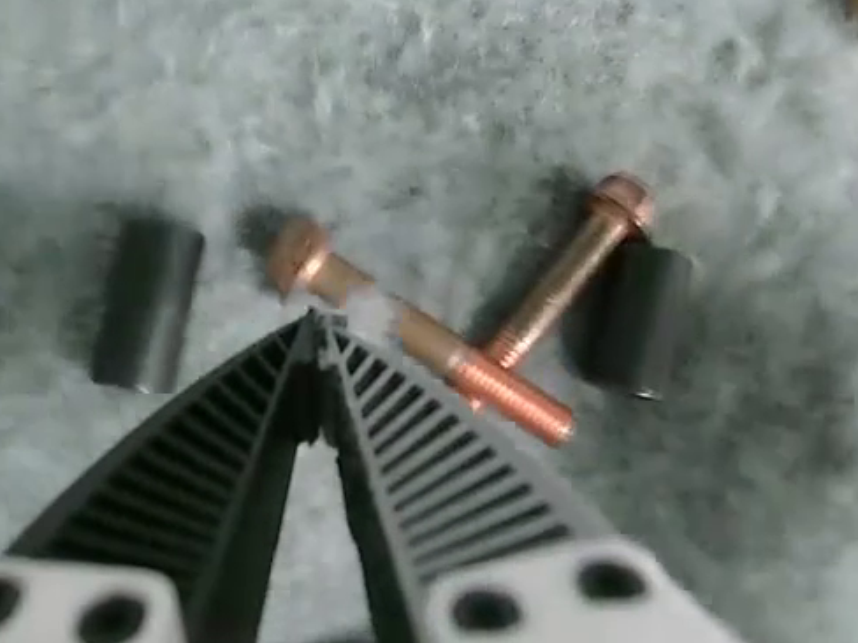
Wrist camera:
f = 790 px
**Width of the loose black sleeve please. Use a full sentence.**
The loose black sleeve has a width of 0.7 inches.

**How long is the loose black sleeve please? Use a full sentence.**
In the real world, the longest dimension of the loose black sleeve is about 1.4 inches.

